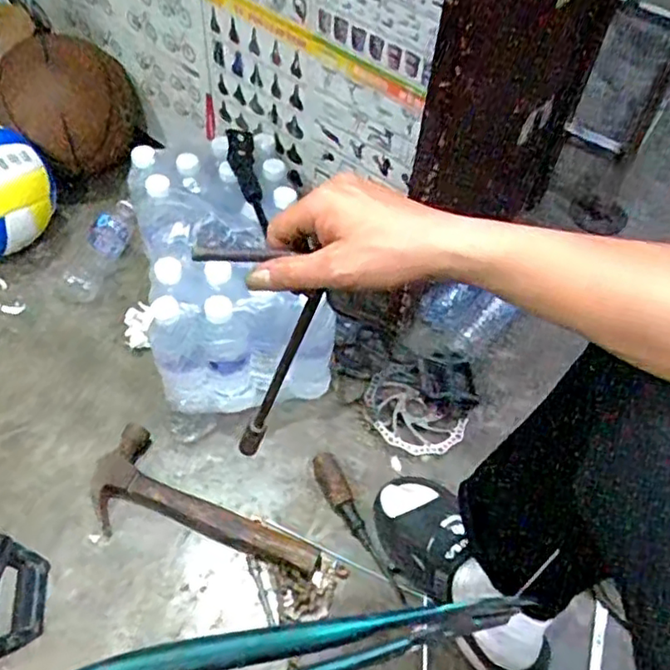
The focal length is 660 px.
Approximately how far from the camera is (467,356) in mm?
1009

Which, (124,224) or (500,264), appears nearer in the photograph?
(500,264)

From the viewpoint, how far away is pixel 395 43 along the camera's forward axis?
29.54 inches

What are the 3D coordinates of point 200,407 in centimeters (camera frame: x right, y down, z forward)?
(-18.8, 10.2, 92.1)

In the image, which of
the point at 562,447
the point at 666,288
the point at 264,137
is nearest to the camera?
the point at 666,288

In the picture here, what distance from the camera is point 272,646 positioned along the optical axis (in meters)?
0.37

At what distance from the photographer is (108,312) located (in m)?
1.05

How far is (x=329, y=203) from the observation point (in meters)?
0.42

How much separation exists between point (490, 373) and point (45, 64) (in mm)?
931

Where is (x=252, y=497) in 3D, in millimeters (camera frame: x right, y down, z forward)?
(-111, 218, 882)

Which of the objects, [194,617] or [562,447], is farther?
[194,617]

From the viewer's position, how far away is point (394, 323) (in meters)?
1.03

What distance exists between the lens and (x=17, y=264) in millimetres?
1091

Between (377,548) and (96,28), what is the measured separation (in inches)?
38.80

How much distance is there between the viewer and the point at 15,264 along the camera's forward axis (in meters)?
1.09

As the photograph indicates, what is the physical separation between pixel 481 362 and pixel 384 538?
1.055 feet

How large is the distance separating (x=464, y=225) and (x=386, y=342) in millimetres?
609

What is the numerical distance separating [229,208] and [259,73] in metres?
0.20

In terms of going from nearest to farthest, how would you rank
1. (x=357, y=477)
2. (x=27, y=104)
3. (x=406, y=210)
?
1. (x=406, y=210)
2. (x=357, y=477)
3. (x=27, y=104)

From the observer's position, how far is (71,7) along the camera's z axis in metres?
1.16

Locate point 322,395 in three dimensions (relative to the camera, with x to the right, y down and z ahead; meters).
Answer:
(-0.019, 0.089, 0.965)

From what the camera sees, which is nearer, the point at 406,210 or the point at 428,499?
the point at 406,210

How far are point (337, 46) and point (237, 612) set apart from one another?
70.9cm
